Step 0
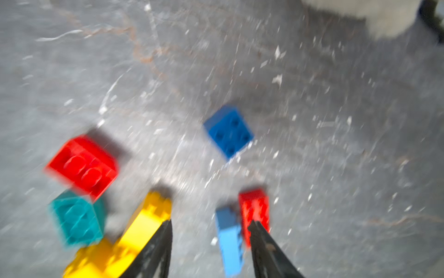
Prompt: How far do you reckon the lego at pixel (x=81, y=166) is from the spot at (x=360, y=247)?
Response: 41.8cm.

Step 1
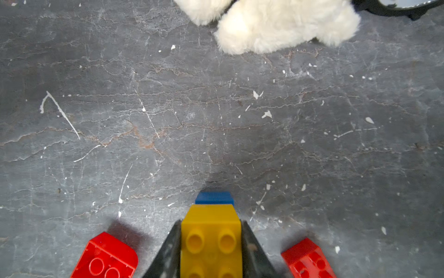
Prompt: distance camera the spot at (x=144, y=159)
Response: 16.6cm.

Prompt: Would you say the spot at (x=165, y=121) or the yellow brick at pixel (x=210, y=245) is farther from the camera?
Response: The spot at (x=165, y=121).

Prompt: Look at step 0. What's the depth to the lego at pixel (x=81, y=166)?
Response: 13.9cm.

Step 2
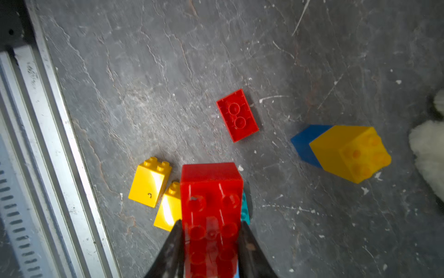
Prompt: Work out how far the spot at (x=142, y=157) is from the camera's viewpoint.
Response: 20.1cm.

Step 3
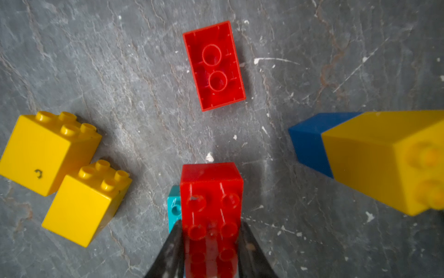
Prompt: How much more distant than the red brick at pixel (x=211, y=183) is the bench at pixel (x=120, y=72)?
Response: 4.4cm.

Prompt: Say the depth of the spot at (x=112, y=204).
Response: 11.0cm.

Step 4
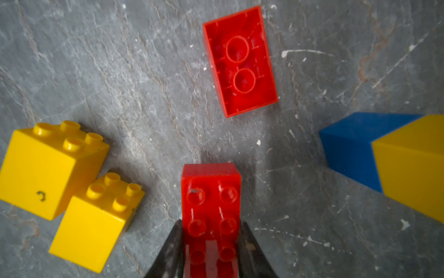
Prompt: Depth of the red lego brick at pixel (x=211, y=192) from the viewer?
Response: 8.0cm.

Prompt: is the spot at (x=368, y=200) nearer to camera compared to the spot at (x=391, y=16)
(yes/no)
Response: No.

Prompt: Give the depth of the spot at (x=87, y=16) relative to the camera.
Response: 9.7cm.

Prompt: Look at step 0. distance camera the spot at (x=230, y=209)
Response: 19.6cm.

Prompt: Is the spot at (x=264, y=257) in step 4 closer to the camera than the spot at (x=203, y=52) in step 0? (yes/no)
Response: Yes.

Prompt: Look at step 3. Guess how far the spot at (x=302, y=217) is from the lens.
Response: 14.8cm.

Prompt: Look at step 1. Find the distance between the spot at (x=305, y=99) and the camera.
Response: 17.3cm.

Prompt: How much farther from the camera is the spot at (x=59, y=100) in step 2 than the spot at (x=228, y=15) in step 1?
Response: 4.3cm.

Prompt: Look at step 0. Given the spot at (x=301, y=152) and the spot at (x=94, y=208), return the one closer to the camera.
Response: The spot at (x=94, y=208).

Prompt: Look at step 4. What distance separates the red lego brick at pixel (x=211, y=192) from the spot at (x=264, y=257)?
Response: 3.4cm.

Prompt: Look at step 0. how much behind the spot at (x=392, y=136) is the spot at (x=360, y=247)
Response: 5.2cm.

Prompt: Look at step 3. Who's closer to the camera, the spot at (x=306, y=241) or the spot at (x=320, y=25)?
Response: The spot at (x=320, y=25).

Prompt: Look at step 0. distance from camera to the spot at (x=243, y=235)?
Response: 21.2cm.

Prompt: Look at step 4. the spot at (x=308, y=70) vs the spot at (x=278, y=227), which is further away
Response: The spot at (x=278, y=227).

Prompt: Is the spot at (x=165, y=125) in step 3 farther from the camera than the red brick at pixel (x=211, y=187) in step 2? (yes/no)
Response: Yes.

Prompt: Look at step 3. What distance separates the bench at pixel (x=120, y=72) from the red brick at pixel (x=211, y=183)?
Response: 10.8cm.

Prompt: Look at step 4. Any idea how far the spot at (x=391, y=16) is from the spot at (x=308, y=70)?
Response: 6.4cm.

